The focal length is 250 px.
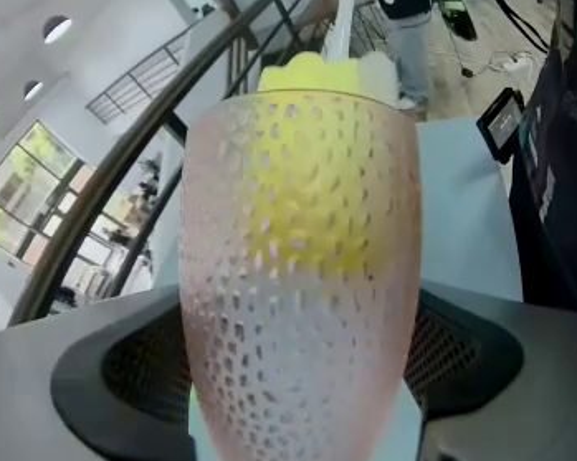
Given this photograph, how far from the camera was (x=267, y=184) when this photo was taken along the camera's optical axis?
0.067m

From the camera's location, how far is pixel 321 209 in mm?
67

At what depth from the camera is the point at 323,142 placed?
6.4 cm

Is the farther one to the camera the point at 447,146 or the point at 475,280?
the point at 447,146

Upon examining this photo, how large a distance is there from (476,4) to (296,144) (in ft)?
12.151

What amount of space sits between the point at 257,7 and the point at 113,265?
716.2 centimetres

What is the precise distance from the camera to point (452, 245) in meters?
0.388

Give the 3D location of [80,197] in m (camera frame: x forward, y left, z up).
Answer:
(0.573, 0.570, 0.057)

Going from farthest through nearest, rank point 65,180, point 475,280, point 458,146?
point 65,180, point 458,146, point 475,280

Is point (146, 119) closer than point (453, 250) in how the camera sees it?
No

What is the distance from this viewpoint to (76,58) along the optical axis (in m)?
3.670

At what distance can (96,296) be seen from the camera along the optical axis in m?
5.758

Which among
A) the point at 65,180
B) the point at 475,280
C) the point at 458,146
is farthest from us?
the point at 65,180

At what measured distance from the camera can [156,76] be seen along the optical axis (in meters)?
4.030

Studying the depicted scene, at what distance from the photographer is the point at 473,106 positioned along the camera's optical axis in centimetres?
129.4

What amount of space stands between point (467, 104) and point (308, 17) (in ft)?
4.292

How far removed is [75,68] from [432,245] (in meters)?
7.333

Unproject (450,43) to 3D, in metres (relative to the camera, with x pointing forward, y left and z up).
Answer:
(1.615, -1.542, 1.629)

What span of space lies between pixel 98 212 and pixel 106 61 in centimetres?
572.4

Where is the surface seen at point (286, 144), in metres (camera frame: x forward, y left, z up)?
(0.064, 0.001, 0.023)

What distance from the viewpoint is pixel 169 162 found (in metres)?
2.227

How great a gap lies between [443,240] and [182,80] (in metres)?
0.962
